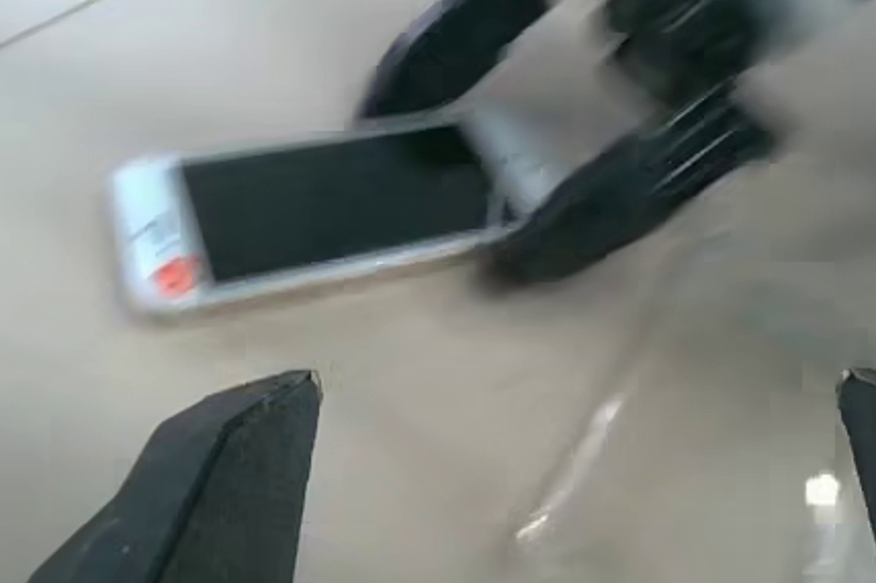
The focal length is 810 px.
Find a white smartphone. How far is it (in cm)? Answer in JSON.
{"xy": [224, 228], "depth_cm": 20.1}
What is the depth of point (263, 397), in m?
0.085
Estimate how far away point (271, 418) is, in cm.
8.5
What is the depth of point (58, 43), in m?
0.241
